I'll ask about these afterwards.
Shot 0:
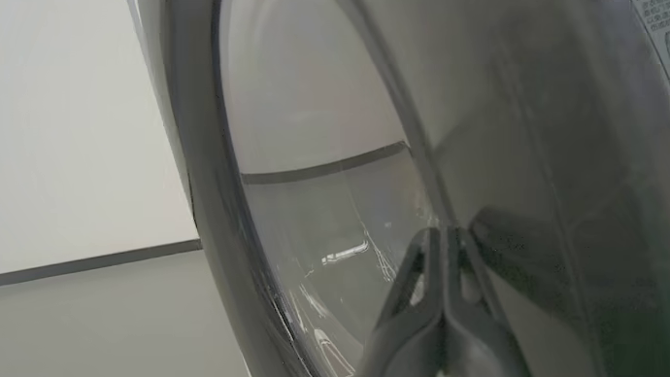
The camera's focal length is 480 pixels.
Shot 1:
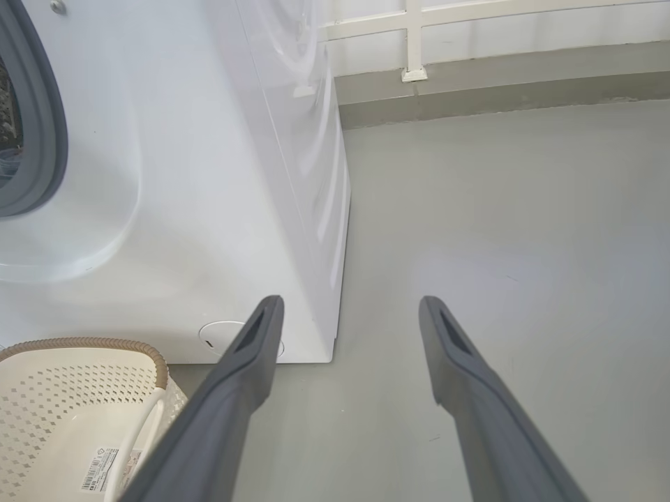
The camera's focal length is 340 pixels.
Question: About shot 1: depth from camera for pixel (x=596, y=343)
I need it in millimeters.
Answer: 425 millimetres

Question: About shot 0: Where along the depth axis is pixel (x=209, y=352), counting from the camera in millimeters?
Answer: 1048 millimetres

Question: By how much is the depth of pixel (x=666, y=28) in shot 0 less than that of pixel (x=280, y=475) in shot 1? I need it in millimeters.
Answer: 231 millimetres

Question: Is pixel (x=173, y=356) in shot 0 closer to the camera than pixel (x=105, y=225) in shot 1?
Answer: nope

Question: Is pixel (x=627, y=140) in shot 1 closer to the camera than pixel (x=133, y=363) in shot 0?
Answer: yep

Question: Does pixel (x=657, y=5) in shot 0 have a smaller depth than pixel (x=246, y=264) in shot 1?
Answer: yep

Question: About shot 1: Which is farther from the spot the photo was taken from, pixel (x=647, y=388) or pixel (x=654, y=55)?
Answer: pixel (x=654, y=55)

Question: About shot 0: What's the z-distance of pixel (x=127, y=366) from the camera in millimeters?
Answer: 1070 millimetres

